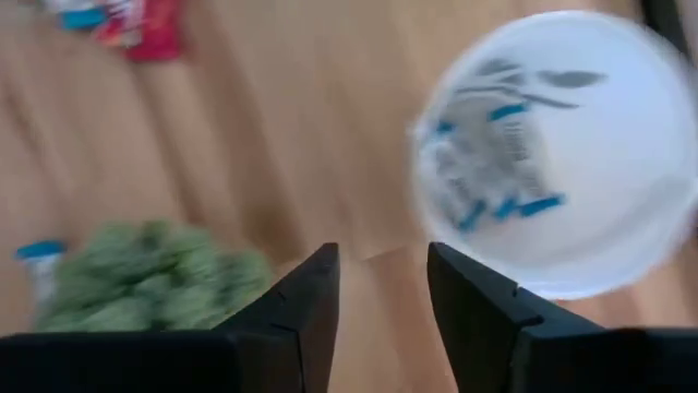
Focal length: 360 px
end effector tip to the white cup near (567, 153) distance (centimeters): 21.2
